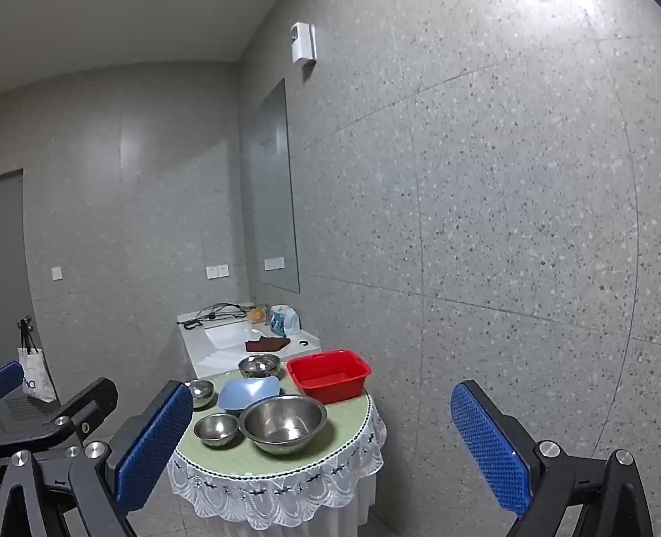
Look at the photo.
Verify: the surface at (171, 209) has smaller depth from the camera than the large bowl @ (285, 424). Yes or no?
no
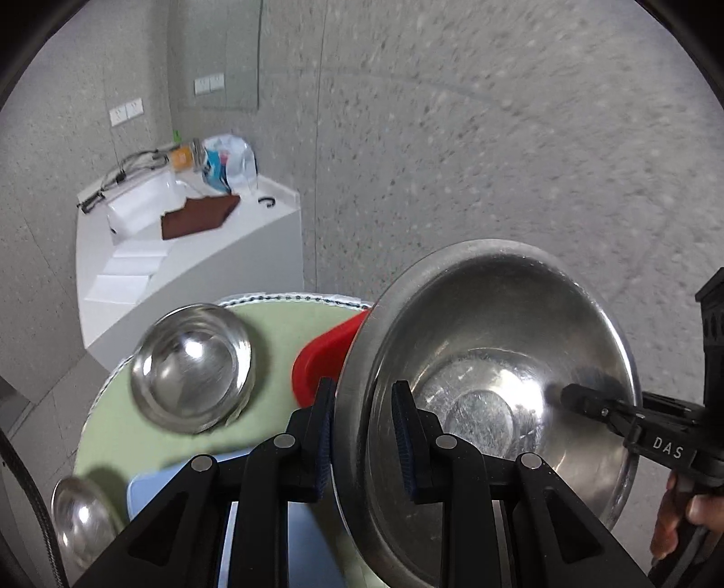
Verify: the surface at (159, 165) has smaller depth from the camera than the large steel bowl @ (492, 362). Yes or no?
no
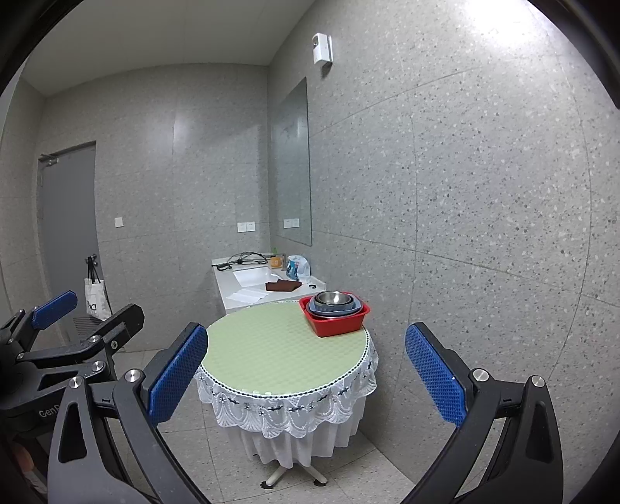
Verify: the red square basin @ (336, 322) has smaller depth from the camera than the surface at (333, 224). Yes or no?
yes
